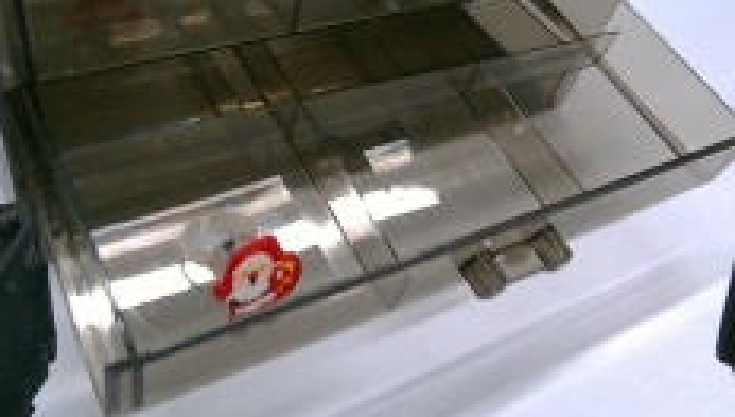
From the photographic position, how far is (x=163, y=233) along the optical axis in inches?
8.72

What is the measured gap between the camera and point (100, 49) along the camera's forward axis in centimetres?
16.5

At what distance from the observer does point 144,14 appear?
0.540 feet

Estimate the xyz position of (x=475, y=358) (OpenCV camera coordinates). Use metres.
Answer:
(0.035, 0.049, 0.227)

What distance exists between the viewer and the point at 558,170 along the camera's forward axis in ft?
0.927

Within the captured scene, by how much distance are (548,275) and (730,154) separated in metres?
0.073

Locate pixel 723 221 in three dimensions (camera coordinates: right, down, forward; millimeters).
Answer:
(152, 6, 300)

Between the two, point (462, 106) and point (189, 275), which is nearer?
point (189, 275)

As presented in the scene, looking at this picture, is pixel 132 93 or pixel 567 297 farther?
pixel 567 297

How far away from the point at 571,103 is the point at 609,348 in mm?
104

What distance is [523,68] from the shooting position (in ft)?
0.845

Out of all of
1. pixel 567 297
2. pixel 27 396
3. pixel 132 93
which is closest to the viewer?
pixel 27 396

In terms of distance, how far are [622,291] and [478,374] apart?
7.3cm

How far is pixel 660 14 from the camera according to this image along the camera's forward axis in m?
0.404

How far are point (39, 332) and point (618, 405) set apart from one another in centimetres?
19.4

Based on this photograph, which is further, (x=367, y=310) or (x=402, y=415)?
(x=402, y=415)

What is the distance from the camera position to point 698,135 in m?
0.252

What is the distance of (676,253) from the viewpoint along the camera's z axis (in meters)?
0.281

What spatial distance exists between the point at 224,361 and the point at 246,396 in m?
0.045

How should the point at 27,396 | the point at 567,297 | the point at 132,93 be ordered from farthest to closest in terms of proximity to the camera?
the point at 567,297 → the point at 132,93 → the point at 27,396

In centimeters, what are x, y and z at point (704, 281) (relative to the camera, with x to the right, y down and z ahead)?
(13.2, 2.9, 27.4)

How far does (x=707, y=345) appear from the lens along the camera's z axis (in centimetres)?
25.4

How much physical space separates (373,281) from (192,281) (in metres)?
0.074
